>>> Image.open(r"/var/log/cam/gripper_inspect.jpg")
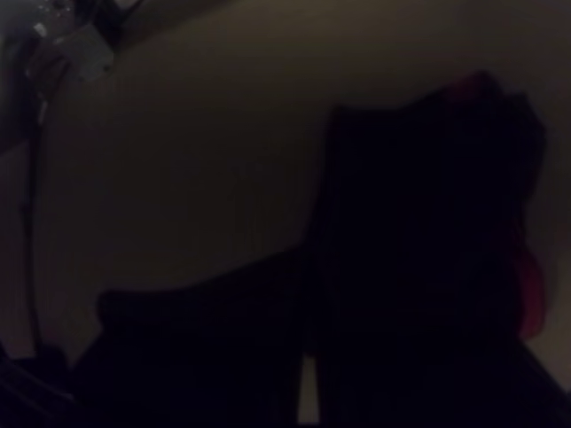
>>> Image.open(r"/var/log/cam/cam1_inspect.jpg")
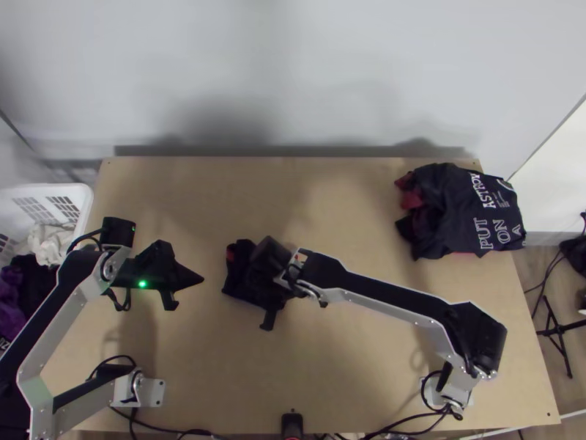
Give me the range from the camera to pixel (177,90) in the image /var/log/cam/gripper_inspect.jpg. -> Roughly 9.4 inches.
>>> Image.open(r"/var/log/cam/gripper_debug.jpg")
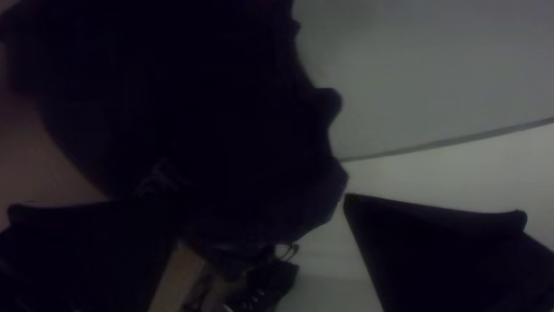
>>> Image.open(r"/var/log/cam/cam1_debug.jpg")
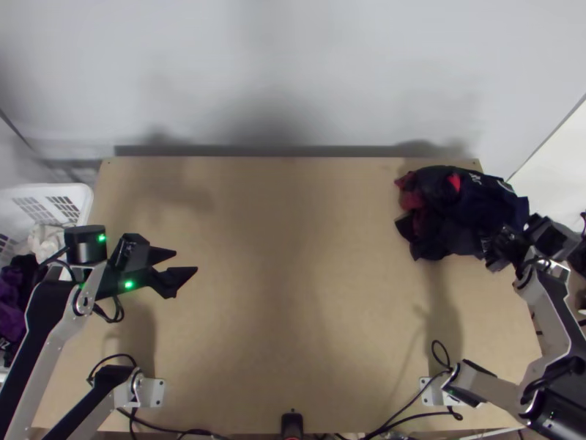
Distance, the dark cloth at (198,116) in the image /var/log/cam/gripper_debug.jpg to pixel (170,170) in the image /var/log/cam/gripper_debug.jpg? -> I'd say 1.4 inches.
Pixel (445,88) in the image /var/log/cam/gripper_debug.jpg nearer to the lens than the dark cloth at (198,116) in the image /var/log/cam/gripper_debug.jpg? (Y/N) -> N.
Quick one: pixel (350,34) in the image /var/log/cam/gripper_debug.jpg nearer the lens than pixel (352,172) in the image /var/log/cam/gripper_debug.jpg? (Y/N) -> Y.
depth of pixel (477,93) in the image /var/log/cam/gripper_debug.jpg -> Its depth is about 15.8 inches.
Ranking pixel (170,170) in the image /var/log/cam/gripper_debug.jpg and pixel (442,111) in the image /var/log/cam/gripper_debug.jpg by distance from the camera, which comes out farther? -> That would be pixel (442,111) in the image /var/log/cam/gripper_debug.jpg.
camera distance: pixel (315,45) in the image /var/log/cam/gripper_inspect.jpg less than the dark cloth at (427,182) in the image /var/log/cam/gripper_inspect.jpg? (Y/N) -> N.
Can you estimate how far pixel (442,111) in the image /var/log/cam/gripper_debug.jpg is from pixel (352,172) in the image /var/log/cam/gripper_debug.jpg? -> I get 12.8 inches.
